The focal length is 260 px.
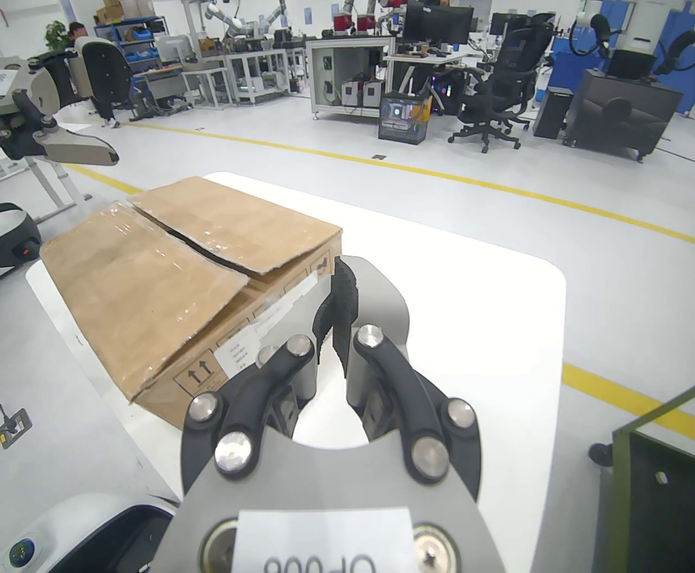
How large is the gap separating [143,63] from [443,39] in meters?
4.86

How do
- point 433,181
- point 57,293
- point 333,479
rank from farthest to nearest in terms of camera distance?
point 433,181
point 57,293
point 333,479

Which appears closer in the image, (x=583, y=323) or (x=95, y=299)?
(x=95, y=299)

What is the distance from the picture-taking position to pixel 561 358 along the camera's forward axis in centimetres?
33.5

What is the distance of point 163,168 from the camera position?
2.56 m

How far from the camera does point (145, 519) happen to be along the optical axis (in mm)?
505

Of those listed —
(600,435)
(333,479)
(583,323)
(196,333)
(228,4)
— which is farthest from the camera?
(228,4)

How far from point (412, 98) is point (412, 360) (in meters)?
3.02

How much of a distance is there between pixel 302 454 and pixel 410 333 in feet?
1.14

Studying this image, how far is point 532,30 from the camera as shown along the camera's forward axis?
1.91 metres

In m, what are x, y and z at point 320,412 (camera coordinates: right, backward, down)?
(-0.015, -0.315, 0.159)

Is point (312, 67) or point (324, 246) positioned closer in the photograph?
point (324, 246)

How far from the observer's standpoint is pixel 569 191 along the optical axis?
1901 millimetres

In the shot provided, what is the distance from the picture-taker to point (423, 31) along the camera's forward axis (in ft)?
8.88

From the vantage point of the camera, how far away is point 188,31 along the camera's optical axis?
4.55 metres

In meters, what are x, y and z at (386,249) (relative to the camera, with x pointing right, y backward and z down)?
(0.106, -0.520, -0.065)

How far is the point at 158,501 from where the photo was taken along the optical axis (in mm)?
526

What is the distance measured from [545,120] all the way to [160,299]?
407.8 cm

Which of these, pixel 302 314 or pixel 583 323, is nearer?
pixel 302 314

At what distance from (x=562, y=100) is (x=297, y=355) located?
4.11m

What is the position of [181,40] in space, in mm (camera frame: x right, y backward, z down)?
(-2544, -4122, -4129)

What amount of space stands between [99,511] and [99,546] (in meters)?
0.06

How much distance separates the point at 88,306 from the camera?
23.4cm
